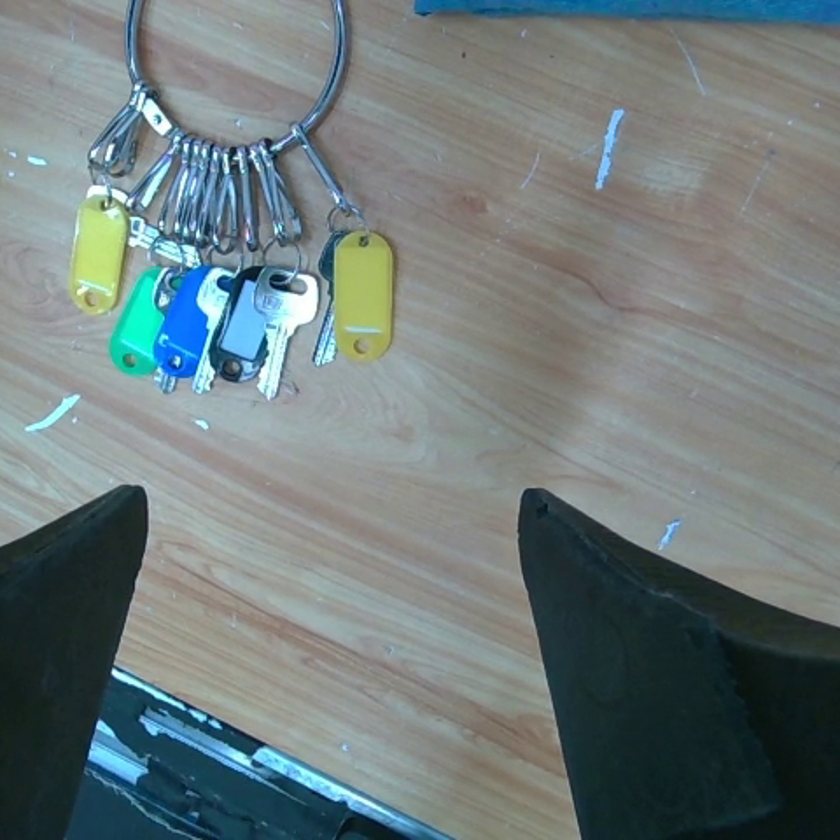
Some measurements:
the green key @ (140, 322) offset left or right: Left 0.08 m
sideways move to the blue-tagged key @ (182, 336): Left 0.06 m
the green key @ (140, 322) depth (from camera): 0.28 m
